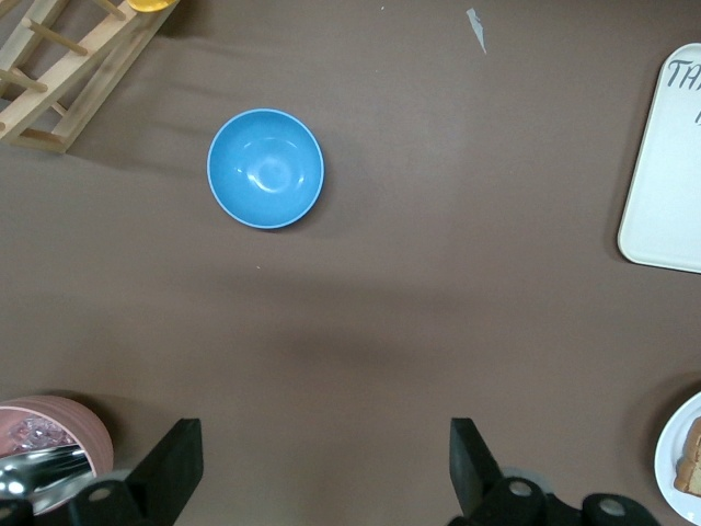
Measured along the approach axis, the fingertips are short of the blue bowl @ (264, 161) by 369 millimetres.
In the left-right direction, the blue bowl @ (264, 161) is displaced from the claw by 100 millimetres left.
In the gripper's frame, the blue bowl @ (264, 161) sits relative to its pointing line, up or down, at 160 millimetres up.
